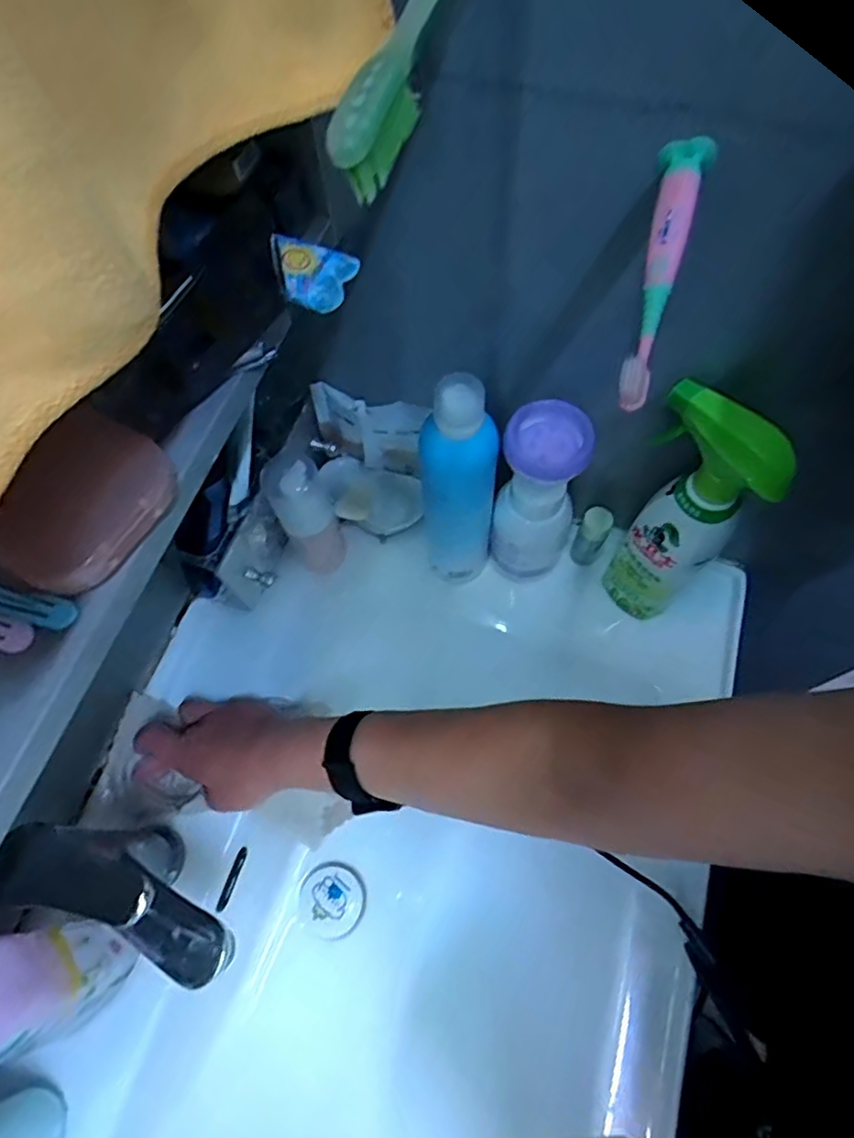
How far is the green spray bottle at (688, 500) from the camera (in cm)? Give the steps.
Edge pixels: (719, 392), (638, 619)
Actual size parallel to the image plane ≈ 19.1 cm
Size in pixels = √((719 − 638)² + (619 − 392)²) = 241 px
Focal length ≈ 620 px
Depth = focal length × actual size ÷ size in pixels = 620 × 19.1 ÷ 241 = 49.1 cm
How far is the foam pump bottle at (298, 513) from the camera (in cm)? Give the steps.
Edge pixels: (278, 455), (328, 573)
Actual size parallel to the image plane ≈ 11.3 cm
Size in pixels = √((328 − 278)² + (573 − 455)²) = 128 px
Depth = focal length × actual size ÷ size in pixels = 620 × 11.3 ÷ 128 = 54.7 cm
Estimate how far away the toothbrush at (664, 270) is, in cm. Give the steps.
Edge pixels: (696, 137), (619, 406)
Actual size parallel to the image plane ≈ 12.6 cm
Size in pixels = √((696 − 619)² + (406 − 137)²) = 280 px
Depth = focal length × actual size ÷ size in pixels = 620 × 12.6 ÷ 280 = 27.9 cm
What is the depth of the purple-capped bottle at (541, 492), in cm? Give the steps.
Edge pixels: (560, 401), (509, 576)
Actual size parallel to the image plane ≈ 15.5 cm
Size in pixels = √((560 − 509)² + (576 − 401)²) = 182 px
Depth = focal length × actual size ÷ size in pixels = 620 × 15.5 ÷ 182 = 52.8 cm
